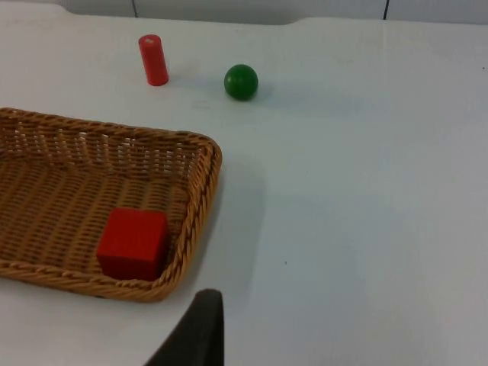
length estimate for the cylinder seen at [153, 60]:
2.7 in
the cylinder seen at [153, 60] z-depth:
23.9 in
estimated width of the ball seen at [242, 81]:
1.7 in
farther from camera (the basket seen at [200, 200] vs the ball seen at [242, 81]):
the ball
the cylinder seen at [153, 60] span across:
1.1 in
